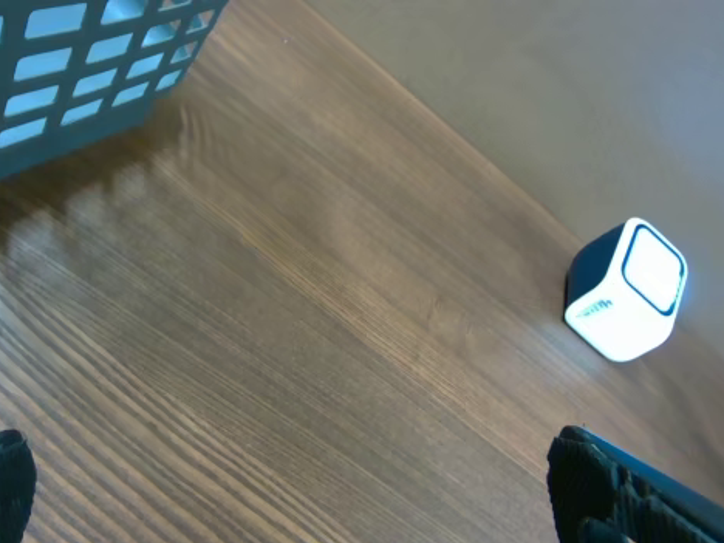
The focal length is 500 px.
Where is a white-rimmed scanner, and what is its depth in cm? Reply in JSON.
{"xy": [627, 273], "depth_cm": 48.5}
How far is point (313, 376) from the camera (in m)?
0.319
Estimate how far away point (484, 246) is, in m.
0.510
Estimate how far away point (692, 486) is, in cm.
47.3
